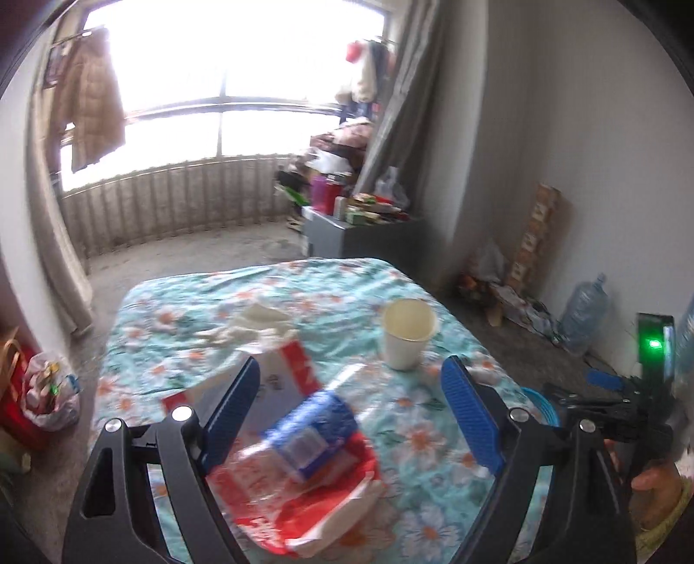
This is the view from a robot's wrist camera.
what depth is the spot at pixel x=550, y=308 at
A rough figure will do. 136 cm
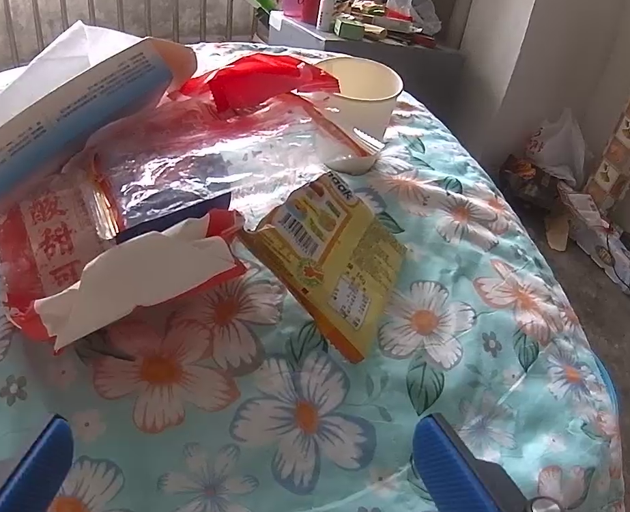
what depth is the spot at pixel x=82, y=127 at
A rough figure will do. 19 cm
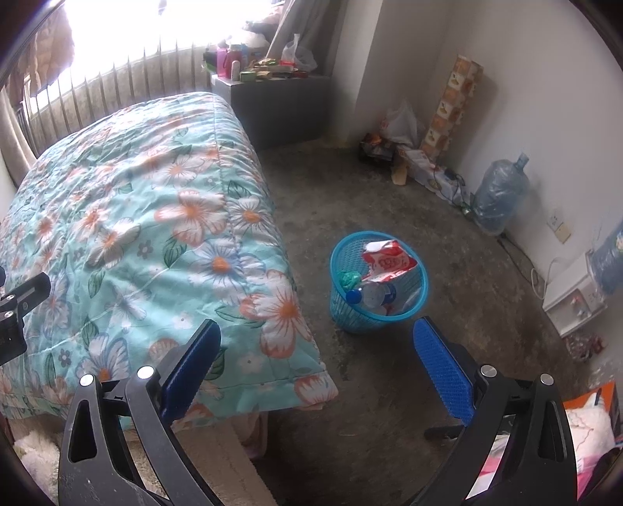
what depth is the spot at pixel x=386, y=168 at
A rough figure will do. 122 cm
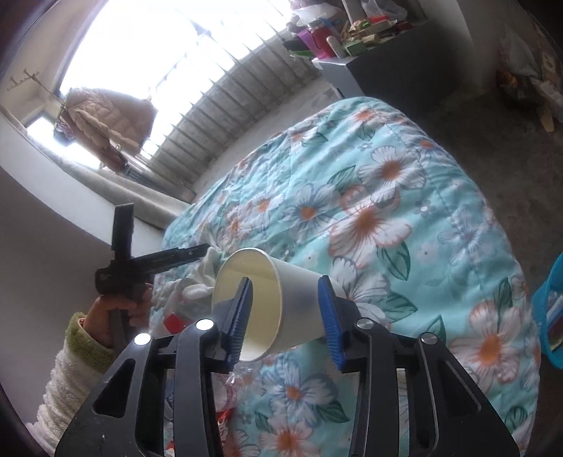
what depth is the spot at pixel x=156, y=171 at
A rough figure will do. 191 cm
